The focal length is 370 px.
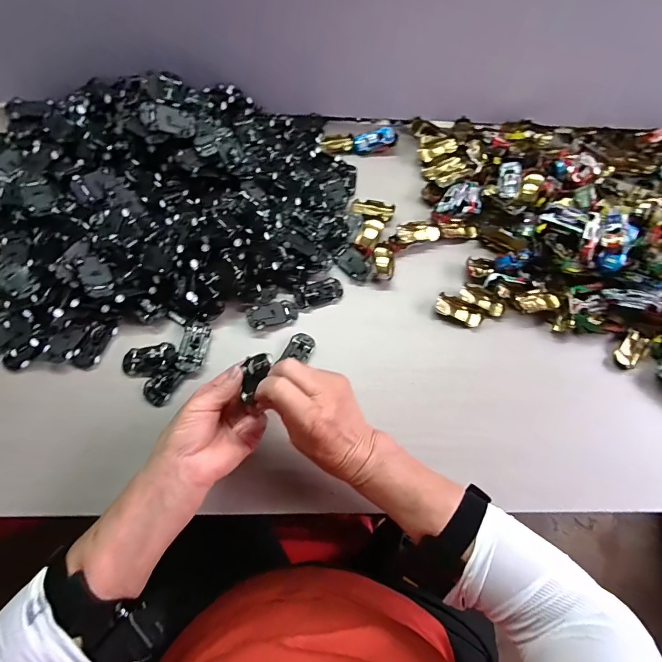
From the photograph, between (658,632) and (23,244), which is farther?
(658,632)

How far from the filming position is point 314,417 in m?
0.30

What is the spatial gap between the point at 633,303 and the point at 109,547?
1.974ft

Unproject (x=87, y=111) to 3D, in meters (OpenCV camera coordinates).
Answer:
(-0.319, -0.288, 0.491)

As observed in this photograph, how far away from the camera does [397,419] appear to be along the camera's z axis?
18.15 inches

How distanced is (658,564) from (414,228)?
1.26 m

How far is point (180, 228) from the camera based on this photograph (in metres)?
0.44

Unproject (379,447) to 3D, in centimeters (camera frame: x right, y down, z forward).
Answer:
(4.3, 10.5, 33.7)

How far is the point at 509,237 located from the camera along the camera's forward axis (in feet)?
1.67

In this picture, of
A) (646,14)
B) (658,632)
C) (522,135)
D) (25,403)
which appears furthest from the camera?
(658,632)

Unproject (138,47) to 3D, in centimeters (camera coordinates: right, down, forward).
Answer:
(-40.1, -59.0, 77.8)

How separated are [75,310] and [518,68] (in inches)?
51.18

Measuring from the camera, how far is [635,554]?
1.06 m

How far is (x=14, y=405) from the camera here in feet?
1.40

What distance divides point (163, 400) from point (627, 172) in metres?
0.76

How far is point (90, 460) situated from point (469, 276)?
50.7 cm

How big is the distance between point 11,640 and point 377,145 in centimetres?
68.4

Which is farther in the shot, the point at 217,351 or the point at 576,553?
the point at 576,553

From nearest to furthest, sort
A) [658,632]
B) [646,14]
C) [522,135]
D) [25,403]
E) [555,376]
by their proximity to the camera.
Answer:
[25,403]
[555,376]
[522,135]
[646,14]
[658,632]

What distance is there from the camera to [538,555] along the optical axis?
0.29 m

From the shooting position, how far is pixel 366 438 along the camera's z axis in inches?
13.31

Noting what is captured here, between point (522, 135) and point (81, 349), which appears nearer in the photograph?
point (81, 349)

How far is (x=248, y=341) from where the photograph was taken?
1.542 feet
